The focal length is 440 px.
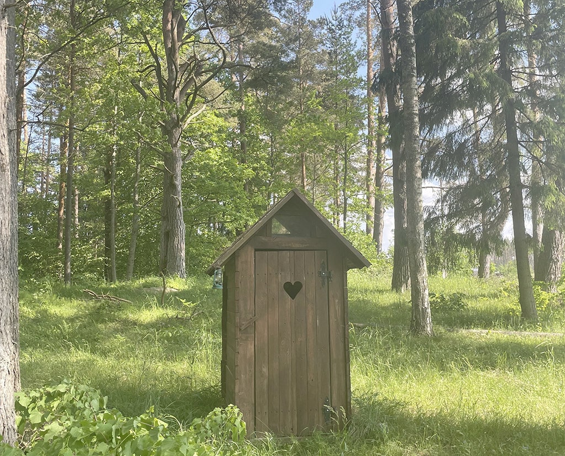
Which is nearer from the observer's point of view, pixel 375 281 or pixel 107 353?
pixel 107 353

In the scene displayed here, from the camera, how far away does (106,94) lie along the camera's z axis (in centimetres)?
1237

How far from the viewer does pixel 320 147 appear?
68.1ft

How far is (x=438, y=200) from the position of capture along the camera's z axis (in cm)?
1085

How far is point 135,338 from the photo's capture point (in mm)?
8180

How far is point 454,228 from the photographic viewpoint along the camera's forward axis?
10.8m

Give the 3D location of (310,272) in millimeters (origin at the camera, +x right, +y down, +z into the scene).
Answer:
(314, 488, 4879)

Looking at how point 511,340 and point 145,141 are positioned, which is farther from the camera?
point 145,141

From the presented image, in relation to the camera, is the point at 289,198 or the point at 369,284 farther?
the point at 369,284

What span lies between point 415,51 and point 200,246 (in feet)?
45.4

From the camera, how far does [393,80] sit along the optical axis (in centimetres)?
1177

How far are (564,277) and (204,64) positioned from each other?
12.9 m

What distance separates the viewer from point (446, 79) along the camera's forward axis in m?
10.8

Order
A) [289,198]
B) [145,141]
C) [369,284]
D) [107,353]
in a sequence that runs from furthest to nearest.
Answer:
1. [369,284]
2. [145,141]
3. [107,353]
4. [289,198]

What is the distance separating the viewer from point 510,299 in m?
11.6

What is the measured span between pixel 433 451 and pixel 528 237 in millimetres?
7359

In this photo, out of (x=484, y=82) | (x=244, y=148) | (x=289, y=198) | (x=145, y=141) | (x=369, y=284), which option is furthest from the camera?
(x=244, y=148)

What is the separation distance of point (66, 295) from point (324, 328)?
9.60 metres

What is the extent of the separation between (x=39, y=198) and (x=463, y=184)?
803 inches

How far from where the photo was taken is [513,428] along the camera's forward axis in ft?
15.6

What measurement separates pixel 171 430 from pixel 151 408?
43.1 inches

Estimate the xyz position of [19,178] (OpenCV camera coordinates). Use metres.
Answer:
(-11.45, -2.14, 19.25)

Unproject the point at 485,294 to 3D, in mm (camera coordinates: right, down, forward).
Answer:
(5955, 1950, 12992)
